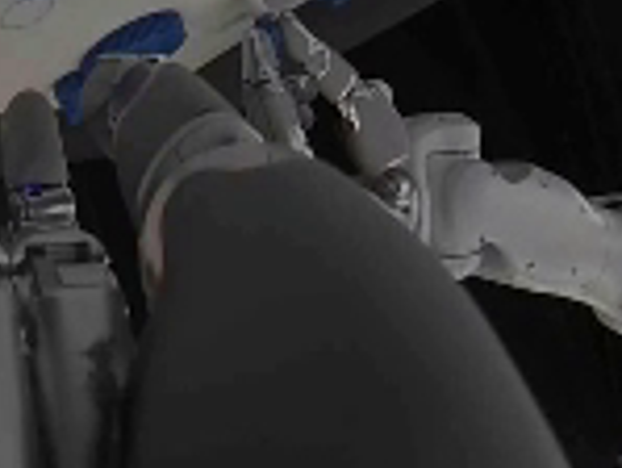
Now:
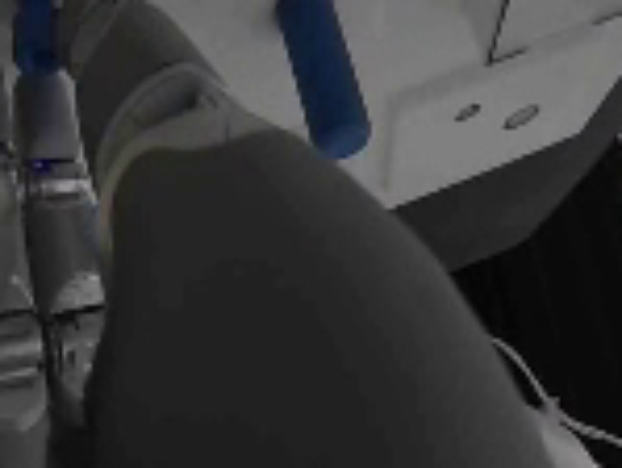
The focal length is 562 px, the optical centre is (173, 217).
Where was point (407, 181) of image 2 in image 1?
out of view
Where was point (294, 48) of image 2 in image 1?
out of view
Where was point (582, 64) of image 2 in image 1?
out of view
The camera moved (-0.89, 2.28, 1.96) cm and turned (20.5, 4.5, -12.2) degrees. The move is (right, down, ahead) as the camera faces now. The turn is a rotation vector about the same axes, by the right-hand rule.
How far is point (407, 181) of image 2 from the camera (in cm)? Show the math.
Match in image 1: out of view, so can't triangulate
Depth ~ 33.2 cm
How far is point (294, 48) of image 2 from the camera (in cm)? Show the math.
Match in image 1: out of view, so can't triangulate
Depth ~ 14.2 cm
